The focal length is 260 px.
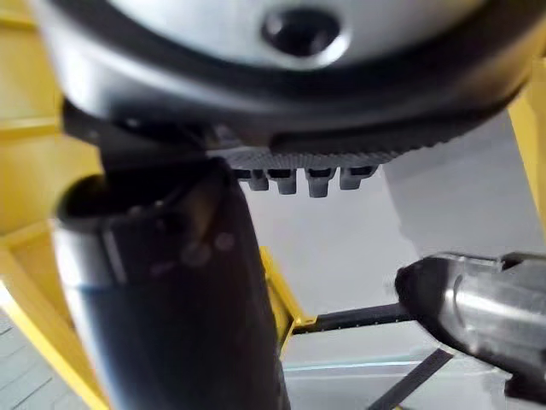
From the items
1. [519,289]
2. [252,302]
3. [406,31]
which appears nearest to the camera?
[406,31]

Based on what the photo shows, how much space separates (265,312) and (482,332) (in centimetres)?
13.2

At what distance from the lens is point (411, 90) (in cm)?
5.4

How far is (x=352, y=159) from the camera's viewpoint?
7.5 cm

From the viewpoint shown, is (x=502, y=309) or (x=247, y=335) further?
(x=502, y=309)

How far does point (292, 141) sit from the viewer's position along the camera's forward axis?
0.062m

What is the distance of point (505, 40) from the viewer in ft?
0.165

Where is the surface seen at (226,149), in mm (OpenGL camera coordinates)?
(-13, 15, -63)

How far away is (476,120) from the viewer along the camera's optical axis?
6.1 cm

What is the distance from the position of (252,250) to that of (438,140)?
56 mm

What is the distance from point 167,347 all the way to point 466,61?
3.23 inches

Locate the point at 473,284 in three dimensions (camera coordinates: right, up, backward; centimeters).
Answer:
(7.8, -3.0, -10.3)

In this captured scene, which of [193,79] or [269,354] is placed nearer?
[193,79]

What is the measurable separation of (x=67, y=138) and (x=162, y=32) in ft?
0.889

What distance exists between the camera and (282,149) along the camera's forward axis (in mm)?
64

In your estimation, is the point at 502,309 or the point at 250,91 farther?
the point at 502,309

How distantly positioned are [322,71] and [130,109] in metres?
0.040

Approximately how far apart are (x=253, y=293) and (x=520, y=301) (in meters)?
0.140

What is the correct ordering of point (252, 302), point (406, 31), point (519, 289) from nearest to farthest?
1. point (406, 31)
2. point (252, 302)
3. point (519, 289)

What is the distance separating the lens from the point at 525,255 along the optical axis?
0.134 meters

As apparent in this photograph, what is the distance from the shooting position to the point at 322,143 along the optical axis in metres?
0.063

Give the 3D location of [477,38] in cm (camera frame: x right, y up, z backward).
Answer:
(3.9, 3.4, -5.0)

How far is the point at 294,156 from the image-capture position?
0.230 ft
